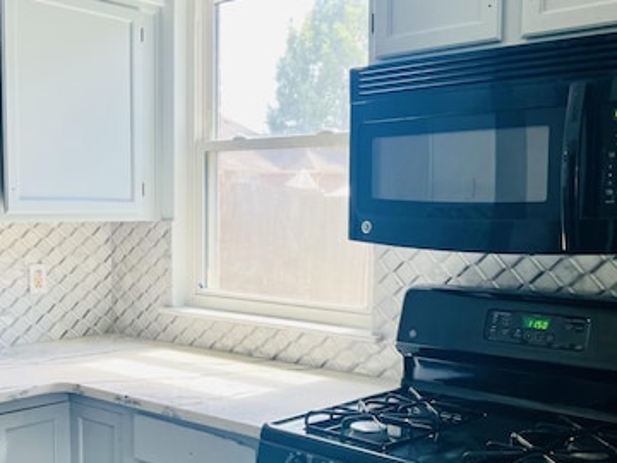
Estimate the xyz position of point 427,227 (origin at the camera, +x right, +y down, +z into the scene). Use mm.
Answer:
(257, -8, 1849)

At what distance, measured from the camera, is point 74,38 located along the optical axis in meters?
2.63

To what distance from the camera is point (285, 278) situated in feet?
9.04

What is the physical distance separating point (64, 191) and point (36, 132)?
0.66 feet

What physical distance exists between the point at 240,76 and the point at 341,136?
546 mm

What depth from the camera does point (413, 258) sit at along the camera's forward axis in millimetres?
2302

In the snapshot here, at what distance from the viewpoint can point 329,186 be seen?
264 cm

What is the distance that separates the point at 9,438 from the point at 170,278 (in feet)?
3.01

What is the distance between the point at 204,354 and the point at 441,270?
0.89m

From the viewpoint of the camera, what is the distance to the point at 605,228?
1.60 metres

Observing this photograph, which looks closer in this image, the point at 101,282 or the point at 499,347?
the point at 499,347

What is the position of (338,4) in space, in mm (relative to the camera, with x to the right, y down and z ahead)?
(88, -690, 2624)

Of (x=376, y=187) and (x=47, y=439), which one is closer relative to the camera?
(x=376, y=187)

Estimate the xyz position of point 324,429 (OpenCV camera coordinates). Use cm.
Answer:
(3, 41, 171)

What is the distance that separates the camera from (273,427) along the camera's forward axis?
1744 mm

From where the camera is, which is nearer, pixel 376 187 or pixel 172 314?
pixel 376 187

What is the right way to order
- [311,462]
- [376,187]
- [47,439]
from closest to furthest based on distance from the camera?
1. [311,462]
2. [376,187]
3. [47,439]

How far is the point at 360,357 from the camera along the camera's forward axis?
2417 mm

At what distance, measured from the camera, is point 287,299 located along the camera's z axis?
273 cm

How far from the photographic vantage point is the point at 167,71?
2.95 m

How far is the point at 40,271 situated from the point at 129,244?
36 cm

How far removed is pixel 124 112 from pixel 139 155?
155 millimetres

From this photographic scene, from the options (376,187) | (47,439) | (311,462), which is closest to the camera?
(311,462)
